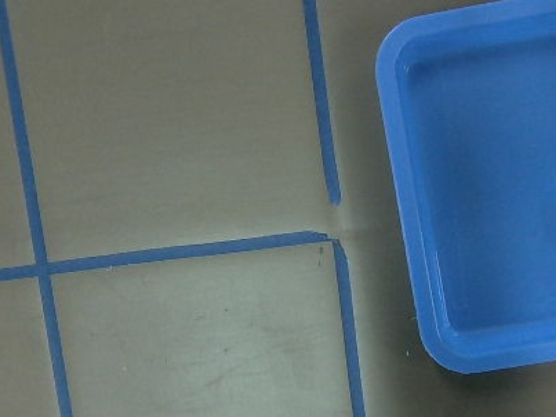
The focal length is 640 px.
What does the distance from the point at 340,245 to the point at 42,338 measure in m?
0.256

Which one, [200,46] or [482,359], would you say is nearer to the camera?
[482,359]

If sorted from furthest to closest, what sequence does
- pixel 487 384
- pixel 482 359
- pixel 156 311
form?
pixel 156 311 → pixel 487 384 → pixel 482 359

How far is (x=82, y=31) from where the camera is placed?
1.724ft

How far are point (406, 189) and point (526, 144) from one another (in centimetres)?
10.5

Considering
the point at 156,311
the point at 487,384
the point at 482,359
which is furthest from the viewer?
the point at 156,311

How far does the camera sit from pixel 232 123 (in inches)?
20.20

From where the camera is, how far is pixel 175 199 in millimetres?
521

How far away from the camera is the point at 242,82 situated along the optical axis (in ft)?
1.676

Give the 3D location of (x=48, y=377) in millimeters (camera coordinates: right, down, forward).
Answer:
(-187, 139, 540)

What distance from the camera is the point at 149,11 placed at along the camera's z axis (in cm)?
51.8

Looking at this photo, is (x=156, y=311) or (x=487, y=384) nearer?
(x=487, y=384)

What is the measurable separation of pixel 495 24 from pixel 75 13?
1.055 feet

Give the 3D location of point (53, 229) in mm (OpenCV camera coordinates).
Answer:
(-180, 18, 535)

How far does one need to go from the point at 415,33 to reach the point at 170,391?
1.114ft

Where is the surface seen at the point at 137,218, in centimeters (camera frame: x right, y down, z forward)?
(-11.2, 0.9, 52.6)

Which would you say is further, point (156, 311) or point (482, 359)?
point (156, 311)

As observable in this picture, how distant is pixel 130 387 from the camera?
0.532 m

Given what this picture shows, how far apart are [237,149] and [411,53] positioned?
0.501 ft

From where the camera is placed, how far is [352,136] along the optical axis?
19.73 inches

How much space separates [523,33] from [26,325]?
0.456m

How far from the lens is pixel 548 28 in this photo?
1.549 feet

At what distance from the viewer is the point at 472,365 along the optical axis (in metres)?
0.462
